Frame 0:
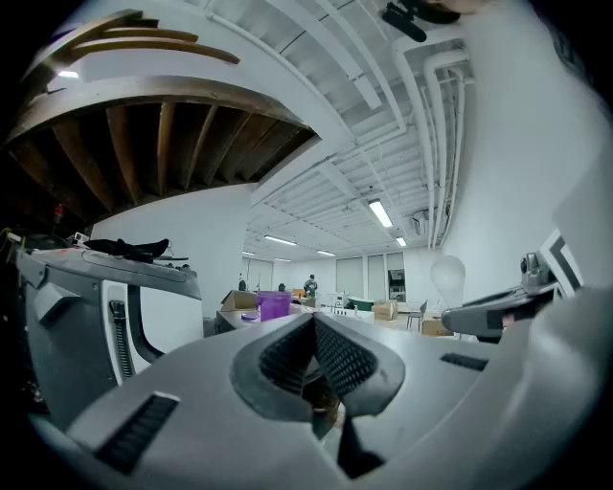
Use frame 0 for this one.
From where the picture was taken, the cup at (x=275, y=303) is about 2 feet away.
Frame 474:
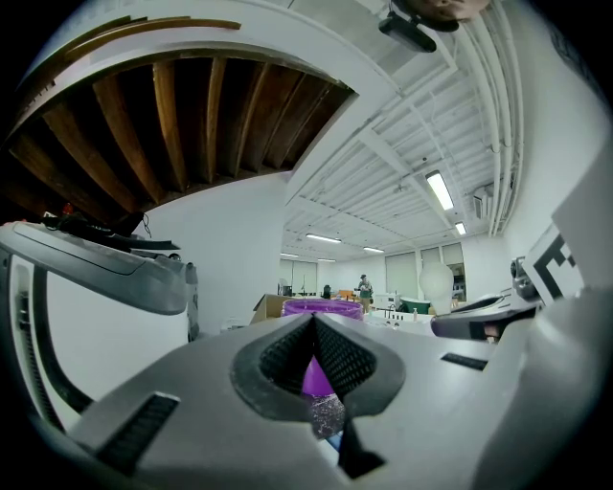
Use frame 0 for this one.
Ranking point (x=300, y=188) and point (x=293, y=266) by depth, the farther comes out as point (x=293, y=266).
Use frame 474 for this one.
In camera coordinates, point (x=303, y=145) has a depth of 5 feet.
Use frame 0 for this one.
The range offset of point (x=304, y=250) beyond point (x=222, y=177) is 12 feet.
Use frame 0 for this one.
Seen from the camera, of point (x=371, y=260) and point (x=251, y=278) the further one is point (x=371, y=260).
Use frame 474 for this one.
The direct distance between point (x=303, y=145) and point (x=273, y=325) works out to 6 feet.
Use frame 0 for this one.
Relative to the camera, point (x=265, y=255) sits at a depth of 16 feet.
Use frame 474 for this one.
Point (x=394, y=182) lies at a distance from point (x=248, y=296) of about 9 feet.
